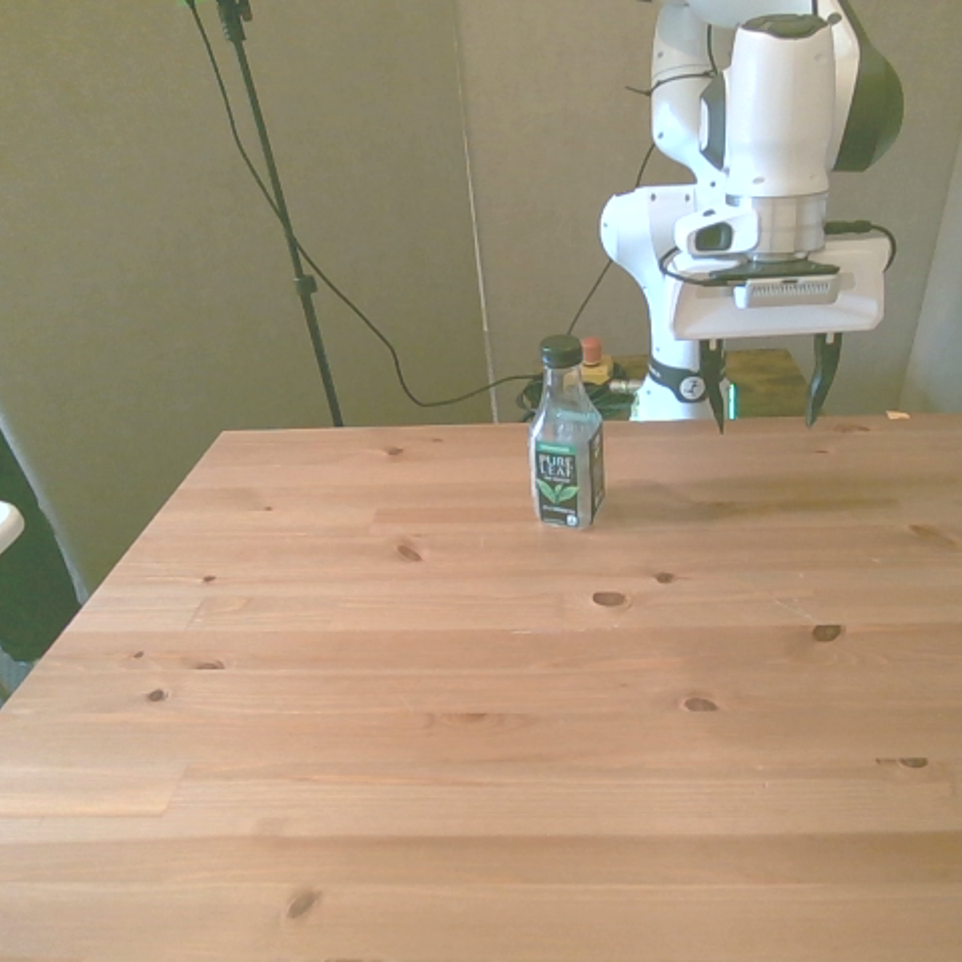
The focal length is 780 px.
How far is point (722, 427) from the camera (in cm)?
75.9
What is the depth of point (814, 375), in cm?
73.3
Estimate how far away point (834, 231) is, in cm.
67.8
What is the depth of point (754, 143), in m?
0.621
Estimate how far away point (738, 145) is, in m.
0.633
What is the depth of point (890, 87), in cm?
67.6
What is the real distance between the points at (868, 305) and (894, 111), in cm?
16.9
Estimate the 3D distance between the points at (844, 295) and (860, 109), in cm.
15.9
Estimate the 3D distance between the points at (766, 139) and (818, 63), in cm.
6.3
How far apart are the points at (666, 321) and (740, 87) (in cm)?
19.4
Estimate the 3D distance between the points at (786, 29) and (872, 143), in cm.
15.3
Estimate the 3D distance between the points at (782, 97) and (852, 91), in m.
0.119
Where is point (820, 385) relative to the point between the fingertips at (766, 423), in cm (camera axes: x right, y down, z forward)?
4.3, -3.4, -3.1
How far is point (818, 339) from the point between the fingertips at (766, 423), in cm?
9.6
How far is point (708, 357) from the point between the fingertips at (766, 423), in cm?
9.6
